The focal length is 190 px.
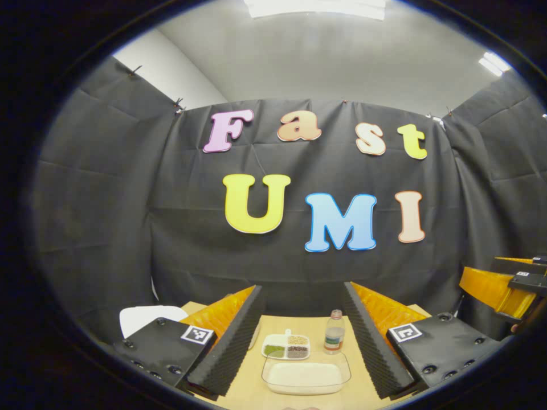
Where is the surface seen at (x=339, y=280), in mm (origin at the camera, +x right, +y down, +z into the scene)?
(321, 437, 802)

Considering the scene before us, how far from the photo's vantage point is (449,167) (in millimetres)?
673

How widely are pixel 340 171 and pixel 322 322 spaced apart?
0.873 meters

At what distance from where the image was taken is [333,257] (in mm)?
829

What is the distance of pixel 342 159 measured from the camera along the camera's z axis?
90.0 centimetres

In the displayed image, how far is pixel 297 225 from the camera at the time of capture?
2.914 ft

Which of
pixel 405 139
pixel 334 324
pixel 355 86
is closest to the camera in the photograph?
pixel 334 324

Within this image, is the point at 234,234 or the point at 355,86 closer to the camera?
the point at 234,234

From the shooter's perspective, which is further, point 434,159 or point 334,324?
point 434,159

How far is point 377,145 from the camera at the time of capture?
34.29 inches

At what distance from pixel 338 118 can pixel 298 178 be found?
20.46 inches

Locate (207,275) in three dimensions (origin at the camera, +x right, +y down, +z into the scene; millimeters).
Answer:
(-380, 435, 889)

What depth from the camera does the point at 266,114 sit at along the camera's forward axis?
1031 millimetres

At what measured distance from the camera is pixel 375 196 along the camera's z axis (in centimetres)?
83.1

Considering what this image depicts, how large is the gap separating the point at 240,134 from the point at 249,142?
0.099 meters

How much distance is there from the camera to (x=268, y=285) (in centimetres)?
85.9

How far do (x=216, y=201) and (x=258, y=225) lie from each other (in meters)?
0.277
